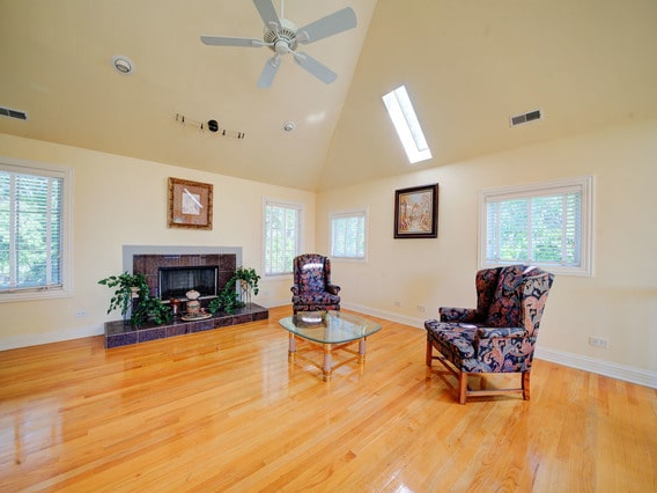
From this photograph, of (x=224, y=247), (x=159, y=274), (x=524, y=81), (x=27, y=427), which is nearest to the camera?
(x=27, y=427)

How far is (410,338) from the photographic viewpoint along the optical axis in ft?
12.6

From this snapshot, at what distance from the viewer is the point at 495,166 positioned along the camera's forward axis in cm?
363

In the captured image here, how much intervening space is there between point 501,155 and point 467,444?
3384mm

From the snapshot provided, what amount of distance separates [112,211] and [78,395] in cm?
250

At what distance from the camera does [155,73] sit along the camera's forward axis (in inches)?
114

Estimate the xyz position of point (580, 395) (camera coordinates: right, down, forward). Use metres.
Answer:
(2.27, 1.35, 2.49)

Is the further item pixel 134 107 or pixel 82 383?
pixel 134 107

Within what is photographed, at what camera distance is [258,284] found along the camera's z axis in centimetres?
517

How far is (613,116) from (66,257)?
6555mm

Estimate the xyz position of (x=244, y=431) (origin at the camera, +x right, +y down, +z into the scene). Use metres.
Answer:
(-0.60, 1.30, 1.82)

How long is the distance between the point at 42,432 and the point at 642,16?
550cm

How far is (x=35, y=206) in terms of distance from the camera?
313cm

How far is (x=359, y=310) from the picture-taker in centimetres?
525

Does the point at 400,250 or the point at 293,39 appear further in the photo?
the point at 400,250

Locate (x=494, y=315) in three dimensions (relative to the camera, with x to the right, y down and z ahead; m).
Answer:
(1.70, 0.71, 2.78)

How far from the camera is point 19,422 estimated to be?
178cm

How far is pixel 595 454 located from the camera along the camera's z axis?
70.1 inches

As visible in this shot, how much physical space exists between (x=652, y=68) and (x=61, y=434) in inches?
219

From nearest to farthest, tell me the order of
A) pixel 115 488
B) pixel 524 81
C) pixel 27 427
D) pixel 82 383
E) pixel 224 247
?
pixel 115 488, pixel 27 427, pixel 82 383, pixel 524 81, pixel 224 247

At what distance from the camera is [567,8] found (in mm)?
2332

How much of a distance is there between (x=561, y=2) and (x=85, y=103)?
193 inches

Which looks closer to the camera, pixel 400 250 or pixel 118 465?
pixel 118 465
